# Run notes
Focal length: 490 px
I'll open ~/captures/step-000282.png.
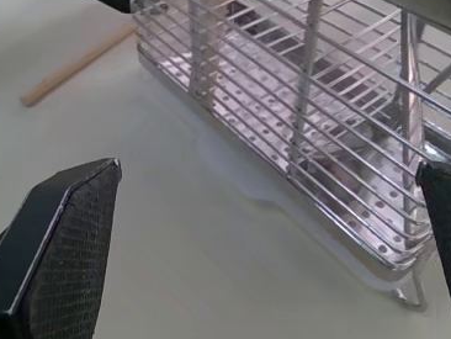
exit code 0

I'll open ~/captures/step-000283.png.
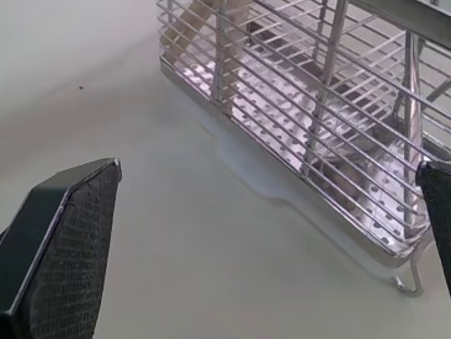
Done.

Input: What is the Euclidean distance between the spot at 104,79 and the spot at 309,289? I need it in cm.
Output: 21.0
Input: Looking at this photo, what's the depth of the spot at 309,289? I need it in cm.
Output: 24.6
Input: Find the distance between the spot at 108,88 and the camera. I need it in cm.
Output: 34.5
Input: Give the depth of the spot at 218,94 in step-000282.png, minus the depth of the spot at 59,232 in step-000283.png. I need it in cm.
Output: 20.9
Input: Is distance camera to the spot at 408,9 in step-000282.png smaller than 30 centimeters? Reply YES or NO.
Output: YES
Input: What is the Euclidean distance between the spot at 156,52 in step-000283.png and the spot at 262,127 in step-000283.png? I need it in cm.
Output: 14.0
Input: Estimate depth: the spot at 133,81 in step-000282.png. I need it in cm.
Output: 31.9
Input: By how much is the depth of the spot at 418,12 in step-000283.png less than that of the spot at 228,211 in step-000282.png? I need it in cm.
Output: 9.2
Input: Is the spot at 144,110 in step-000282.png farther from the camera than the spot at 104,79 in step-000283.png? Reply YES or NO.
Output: NO
